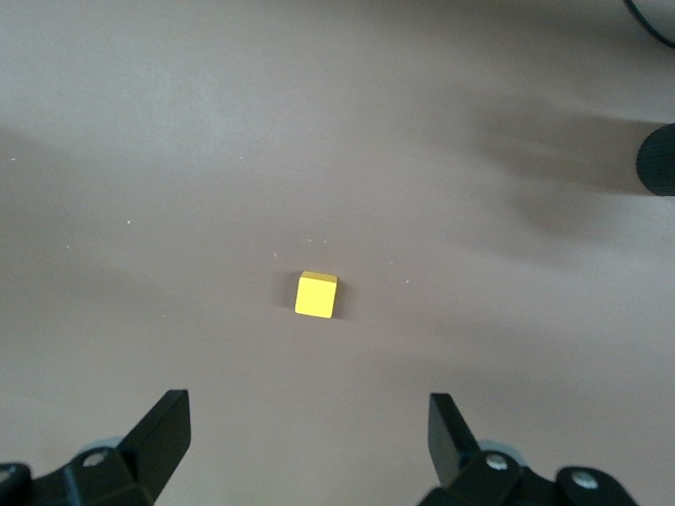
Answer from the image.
Q: distance camera the spot at pixel (166, 270)
A: Approximately 23.8 inches.
Q: distance camera the spot at pixel (237, 411)
A: The camera is 24.9 inches from the spot at pixel (237, 411).
Q: How far is the spot at pixel (605, 74) from me, looking through this camera?
A: I'd estimate 21.2 inches.
Q: I'd like the distance from the camera to the spot at pixel (64, 419).
A: Maybe 25.5 inches.
